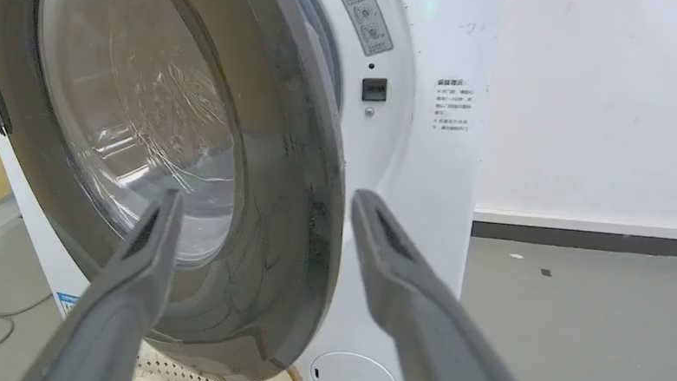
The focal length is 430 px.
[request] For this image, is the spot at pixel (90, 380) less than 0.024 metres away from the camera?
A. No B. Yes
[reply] A
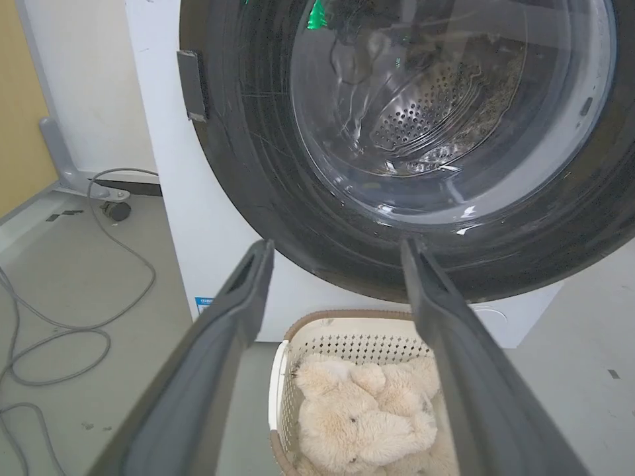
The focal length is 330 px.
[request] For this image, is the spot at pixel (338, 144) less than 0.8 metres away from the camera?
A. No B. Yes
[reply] B
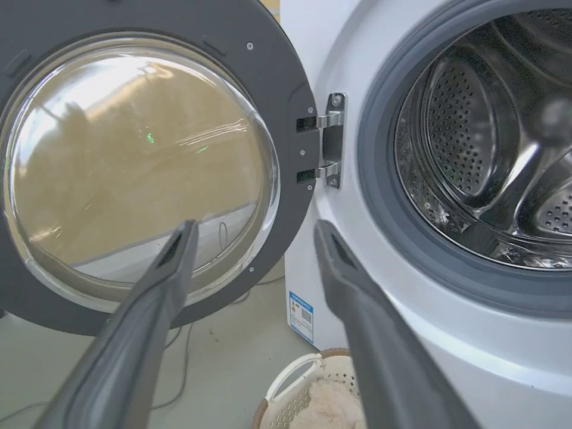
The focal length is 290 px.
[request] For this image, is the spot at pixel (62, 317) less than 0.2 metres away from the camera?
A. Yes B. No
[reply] B
